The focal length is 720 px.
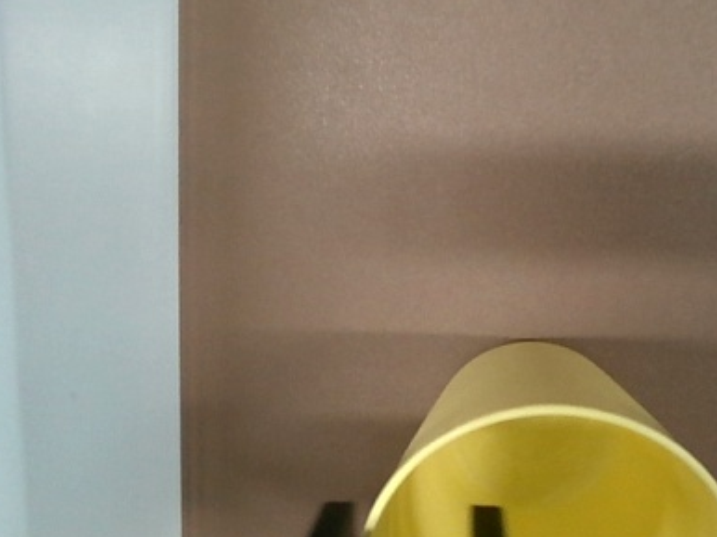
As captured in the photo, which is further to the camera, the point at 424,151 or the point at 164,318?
the point at 164,318

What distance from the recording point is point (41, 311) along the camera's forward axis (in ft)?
0.771

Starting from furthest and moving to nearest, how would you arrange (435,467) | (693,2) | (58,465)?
(58,465) > (435,467) > (693,2)

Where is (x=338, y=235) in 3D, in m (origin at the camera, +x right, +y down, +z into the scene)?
(-0.005, -0.010, 0.215)

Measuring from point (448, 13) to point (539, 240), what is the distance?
0.222 ft

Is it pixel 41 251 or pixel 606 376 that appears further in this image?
pixel 41 251

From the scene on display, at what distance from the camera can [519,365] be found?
0.178m

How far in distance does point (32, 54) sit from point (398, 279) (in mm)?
122

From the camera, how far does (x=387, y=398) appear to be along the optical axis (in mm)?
221

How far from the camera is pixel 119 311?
0.757ft

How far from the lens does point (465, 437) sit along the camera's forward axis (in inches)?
8.55

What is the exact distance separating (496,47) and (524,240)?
0.054 metres

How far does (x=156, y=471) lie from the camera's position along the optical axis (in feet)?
0.780

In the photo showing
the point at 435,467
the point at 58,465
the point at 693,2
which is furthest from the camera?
the point at 58,465

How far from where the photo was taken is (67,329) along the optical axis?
235 millimetres

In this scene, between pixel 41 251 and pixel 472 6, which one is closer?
pixel 472 6

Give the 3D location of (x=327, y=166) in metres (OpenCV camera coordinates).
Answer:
(-0.008, -0.029, 0.212)

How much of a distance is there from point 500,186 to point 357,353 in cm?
6.6

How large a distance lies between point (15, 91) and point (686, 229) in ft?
0.648

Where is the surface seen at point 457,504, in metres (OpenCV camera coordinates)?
(0.030, 0.071, 0.211)

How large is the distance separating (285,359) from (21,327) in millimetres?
83

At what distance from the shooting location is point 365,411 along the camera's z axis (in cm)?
22.3

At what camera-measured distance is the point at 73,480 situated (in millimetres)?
244
